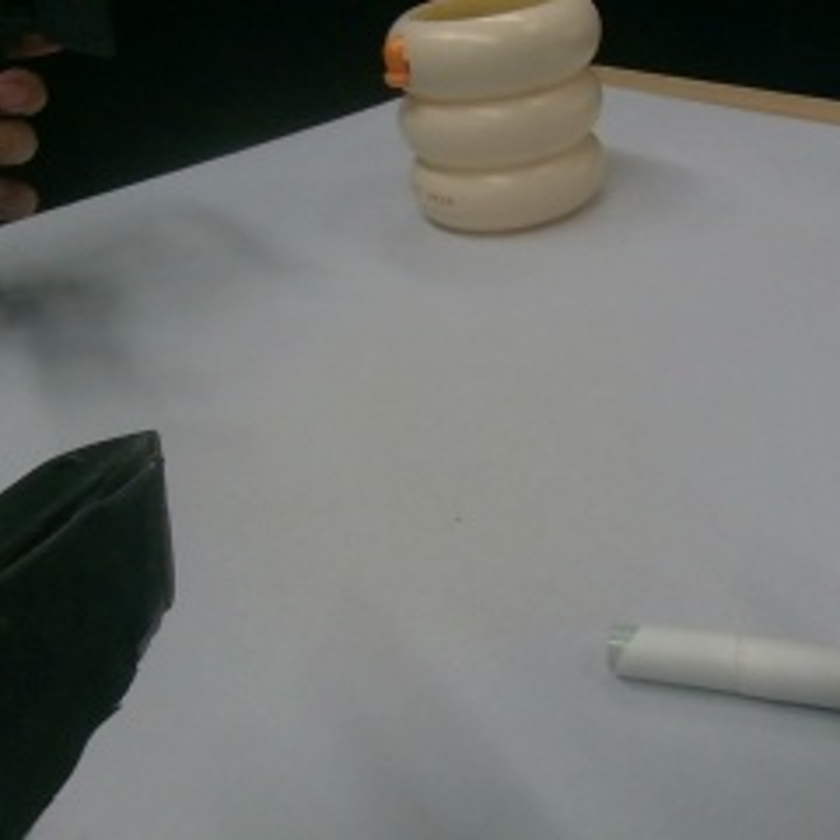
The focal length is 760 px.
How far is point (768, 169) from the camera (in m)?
0.400
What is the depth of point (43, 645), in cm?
6.4
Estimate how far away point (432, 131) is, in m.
0.358
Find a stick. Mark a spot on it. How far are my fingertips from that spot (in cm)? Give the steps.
Where the fingertips would meet: pixel (521, 463), depth ≈ 11.2 cm
Stick: pixel (806, 673), depth ≈ 16.0 cm
Ahead = object depth - fingertip depth = 16.0 - 11.2 = 4.8 cm
Right of the fingertips ≈ 6.4 cm
Down from the fingertips ≈ 4.7 cm
Straight-line distance = √(ahead² + right² + down²) = √(4.8² + 6.4² + 4.7²) = 9.3 cm
